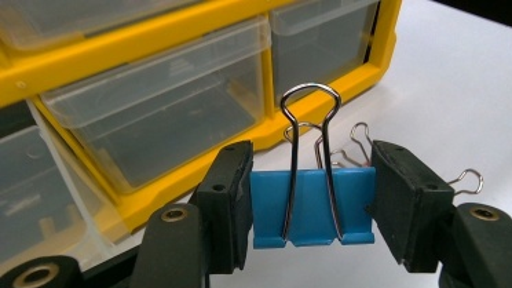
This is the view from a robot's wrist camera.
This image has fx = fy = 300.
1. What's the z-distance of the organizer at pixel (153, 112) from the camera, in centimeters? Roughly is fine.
17 centimeters
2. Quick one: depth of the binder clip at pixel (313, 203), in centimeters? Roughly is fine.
10 centimeters
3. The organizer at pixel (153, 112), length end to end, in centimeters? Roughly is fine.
11 centimeters
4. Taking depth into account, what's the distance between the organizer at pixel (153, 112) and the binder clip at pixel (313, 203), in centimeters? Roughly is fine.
12 centimeters
